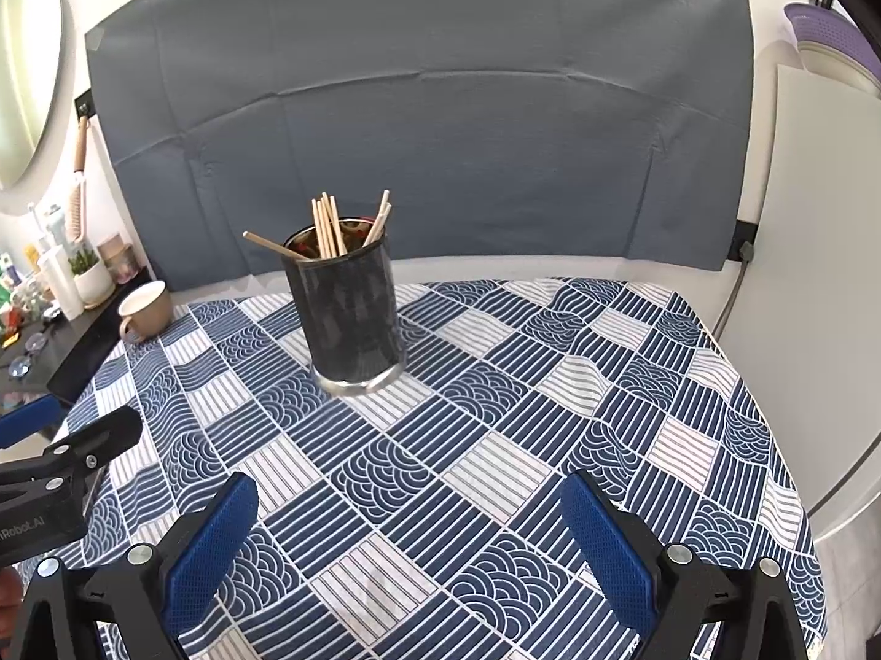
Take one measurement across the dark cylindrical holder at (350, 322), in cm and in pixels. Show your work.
Actual size ~ 9.8 cm
Edge pixels: (301, 321), (394, 295)
Size in the image = sqrt((394 - 301)**2 + (321 - 295)**2) = 97 px
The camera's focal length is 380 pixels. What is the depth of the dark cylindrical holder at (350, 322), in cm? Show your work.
Distance = focal length * actual size / size in the image = 380 * 9.8 / 97 = 38.4 cm
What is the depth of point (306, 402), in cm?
41.0
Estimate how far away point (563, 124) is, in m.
0.430
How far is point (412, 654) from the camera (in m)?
0.214
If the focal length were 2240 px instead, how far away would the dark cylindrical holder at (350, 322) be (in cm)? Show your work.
Distance = focal length * actual size / size in the image = 2240 * 9.8 / 97 = 226.3 cm
